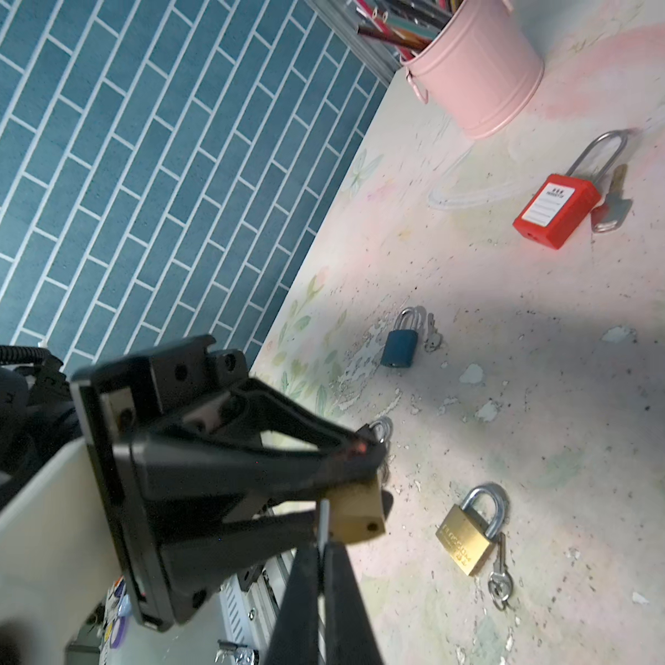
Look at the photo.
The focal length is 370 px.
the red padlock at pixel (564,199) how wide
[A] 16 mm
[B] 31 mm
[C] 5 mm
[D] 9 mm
[B] 31 mm
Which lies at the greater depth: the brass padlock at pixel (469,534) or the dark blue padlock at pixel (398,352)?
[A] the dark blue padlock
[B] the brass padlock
[A] the dark blue padlock
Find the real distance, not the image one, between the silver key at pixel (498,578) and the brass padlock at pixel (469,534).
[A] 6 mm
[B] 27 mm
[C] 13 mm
[B] 27 mm
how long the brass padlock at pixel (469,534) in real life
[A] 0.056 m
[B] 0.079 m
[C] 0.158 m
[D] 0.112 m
[A] 0.056 m
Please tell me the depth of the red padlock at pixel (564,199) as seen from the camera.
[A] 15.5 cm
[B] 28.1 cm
[B] 28.1 cm
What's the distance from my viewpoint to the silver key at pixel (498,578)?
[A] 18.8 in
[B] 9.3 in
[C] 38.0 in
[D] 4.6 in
[B] 9.3 in
